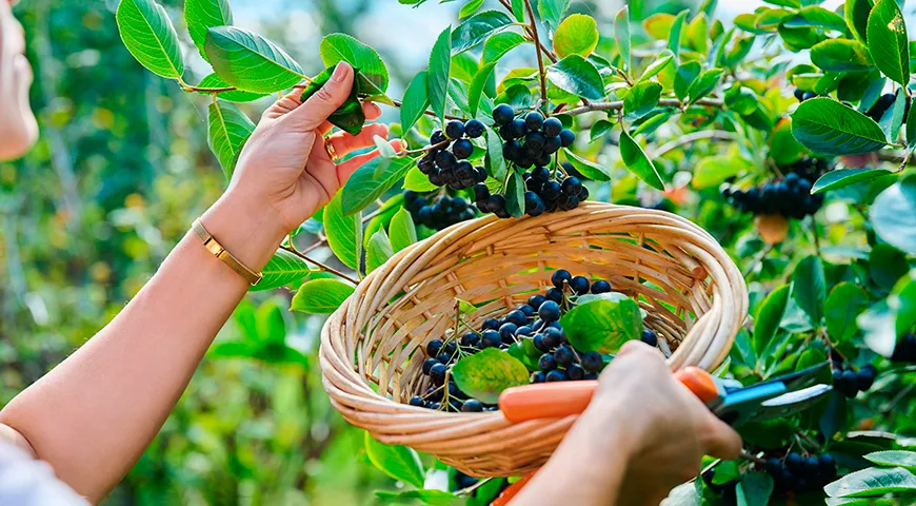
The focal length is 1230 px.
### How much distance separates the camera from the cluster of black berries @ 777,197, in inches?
Roughly 45.7 inches from the viewpoint.

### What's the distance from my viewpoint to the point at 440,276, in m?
Looks like 0.982 meters.

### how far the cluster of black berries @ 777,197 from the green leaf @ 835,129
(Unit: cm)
roughly 26.7 centimeters

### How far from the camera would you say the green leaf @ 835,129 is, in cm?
Somewhere near 89.6 centimeters.

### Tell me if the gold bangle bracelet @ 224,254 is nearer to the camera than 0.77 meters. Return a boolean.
False

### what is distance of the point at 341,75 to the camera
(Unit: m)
Looks like 0.904 meters.

